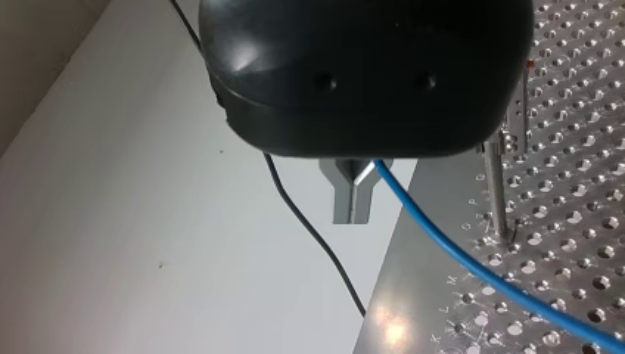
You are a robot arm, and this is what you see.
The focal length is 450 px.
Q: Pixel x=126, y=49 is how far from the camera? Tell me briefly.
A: Approximately 2.00 metres.
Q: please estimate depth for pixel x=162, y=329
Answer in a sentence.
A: That's 1.20 metres.
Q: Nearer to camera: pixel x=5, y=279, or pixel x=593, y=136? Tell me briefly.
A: Pixel x=593, y=136, I think.
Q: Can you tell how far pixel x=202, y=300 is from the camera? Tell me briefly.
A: About 1.19 metres.
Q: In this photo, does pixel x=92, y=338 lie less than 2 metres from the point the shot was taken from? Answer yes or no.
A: yes
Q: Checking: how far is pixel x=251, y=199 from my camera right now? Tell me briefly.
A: Roughly 1.29 metres.
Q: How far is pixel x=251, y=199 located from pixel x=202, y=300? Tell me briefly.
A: roughly 0.30 metres
